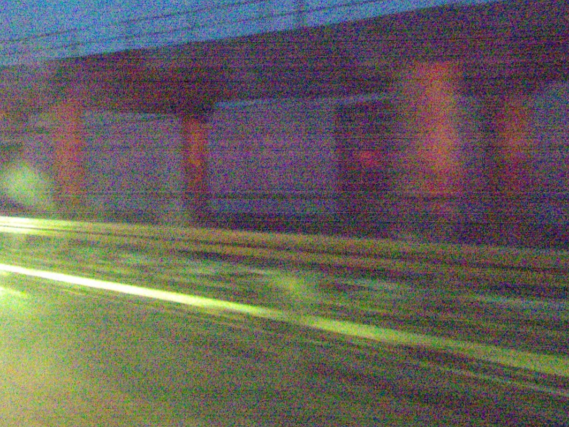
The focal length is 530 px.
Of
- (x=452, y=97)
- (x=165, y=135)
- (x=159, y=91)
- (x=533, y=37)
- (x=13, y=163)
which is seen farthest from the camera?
(x=13, y=163)

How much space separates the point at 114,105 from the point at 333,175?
1352cm

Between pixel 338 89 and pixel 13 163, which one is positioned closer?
pixel 338 89

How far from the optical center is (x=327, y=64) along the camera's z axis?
1570 centimetres

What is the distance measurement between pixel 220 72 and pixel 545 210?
606 inches

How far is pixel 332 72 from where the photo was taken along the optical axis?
16.2 m

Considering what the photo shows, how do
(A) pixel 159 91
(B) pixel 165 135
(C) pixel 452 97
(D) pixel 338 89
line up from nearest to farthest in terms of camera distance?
1. (C) pixel 452 97
2. (D) pixel 338 89
3. (A) pixel 159 91
4. (B) pixel 165 135

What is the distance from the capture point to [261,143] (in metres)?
31.9

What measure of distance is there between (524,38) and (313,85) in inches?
225

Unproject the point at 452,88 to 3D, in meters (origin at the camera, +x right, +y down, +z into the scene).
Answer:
(3.44, -2.54, 11.62)

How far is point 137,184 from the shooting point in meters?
38.3

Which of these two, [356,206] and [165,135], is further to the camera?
[165,135]

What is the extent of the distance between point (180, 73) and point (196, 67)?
1.27 meters

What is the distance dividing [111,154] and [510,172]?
1180 inches

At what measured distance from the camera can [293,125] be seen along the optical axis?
101 ft

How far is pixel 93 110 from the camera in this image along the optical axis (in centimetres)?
2060

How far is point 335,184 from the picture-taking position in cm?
2954

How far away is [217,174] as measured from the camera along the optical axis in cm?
3397

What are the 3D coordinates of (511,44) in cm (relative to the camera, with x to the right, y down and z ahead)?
(549, -405, 1385)

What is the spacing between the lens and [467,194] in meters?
5.95

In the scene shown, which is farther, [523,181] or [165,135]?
[165,135]

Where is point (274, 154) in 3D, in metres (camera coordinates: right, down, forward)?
(-0.65, -3.36, 31.47)

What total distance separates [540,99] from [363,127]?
311 inches
